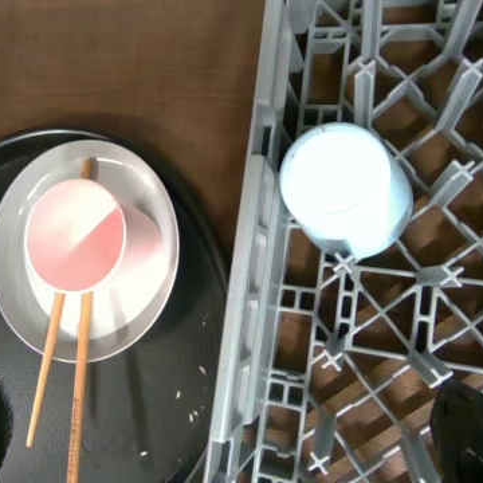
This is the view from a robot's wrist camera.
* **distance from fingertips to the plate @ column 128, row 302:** 281 mm
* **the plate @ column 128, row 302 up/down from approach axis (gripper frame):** 128 mm down
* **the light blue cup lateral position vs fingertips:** 64 mm to the right
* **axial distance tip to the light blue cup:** 143 mm
